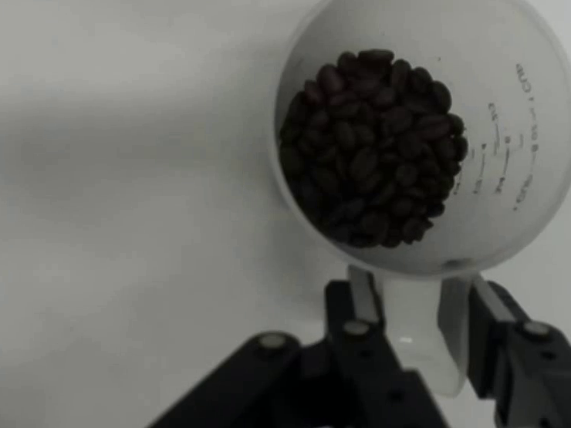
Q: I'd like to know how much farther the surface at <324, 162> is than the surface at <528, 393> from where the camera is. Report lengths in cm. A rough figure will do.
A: 8 cm
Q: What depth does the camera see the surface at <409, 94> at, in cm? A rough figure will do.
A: 19 cm
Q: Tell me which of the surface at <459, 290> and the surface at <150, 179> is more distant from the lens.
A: the surface at <150, 179>
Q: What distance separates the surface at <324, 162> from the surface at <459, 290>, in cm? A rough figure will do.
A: 6 cm
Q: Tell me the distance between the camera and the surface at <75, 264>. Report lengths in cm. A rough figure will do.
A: 23 cm
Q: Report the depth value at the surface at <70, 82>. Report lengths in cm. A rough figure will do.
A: 24 cm
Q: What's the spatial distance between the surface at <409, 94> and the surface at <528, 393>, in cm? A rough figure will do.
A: 11 cm
